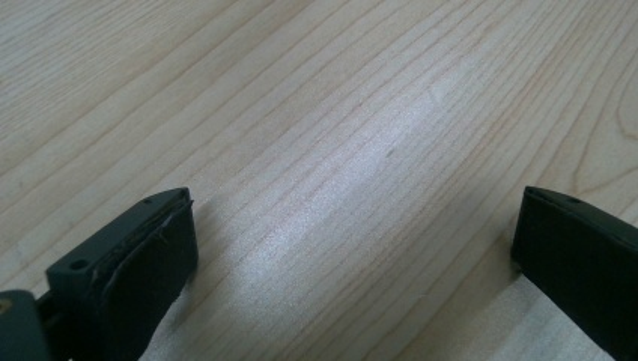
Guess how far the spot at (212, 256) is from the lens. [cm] roughly 9.5 centimetres
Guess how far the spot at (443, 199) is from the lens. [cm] roughly 9.9 centimetres
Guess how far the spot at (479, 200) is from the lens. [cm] roughly 9.9 centimetres
